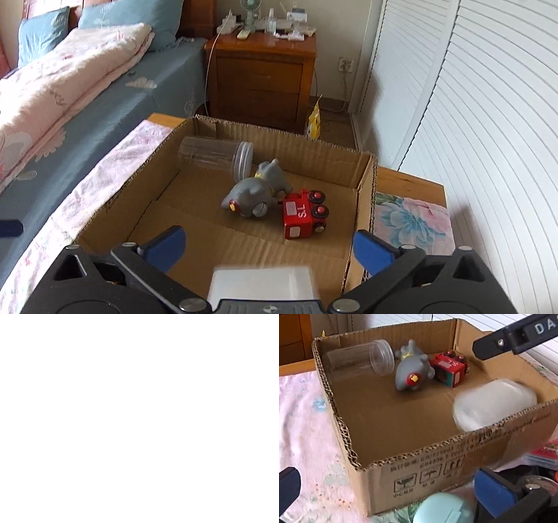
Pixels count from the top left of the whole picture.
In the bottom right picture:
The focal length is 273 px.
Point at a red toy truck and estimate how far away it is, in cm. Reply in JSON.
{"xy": [449, 369], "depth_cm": 36.5}
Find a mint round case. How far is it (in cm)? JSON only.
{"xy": [442, 520], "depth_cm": 21.6}
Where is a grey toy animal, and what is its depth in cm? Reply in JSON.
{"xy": [413, 376], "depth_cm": 33.8}
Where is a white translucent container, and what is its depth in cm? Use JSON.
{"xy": [493, 403], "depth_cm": 28.4}
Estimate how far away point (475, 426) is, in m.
0.264
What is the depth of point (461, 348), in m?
0.458
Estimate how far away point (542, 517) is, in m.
0.081
